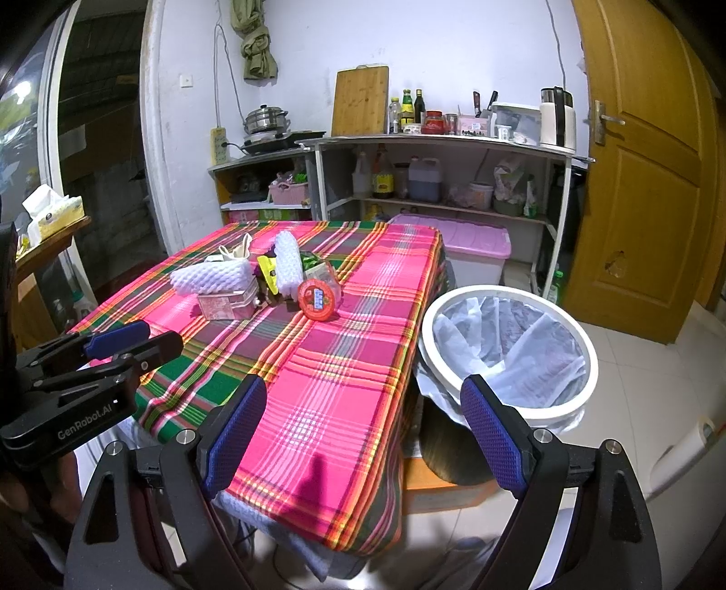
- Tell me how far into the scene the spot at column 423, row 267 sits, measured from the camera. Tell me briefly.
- In this image, the depth of the spot at column 423, row 267 is roughly 413 millimetres.
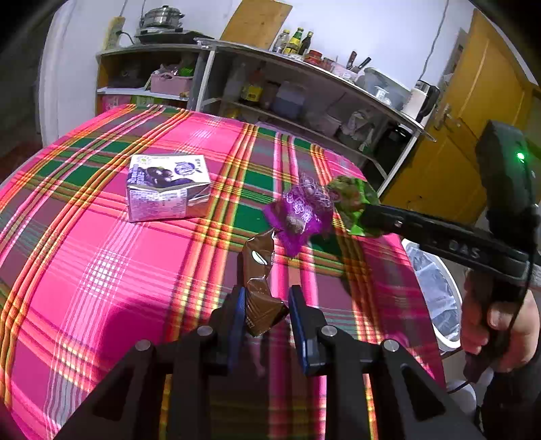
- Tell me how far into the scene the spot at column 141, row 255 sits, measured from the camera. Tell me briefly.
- In this image, the depth of the spot at column 141, row 255 is roughly 132 millimetres.
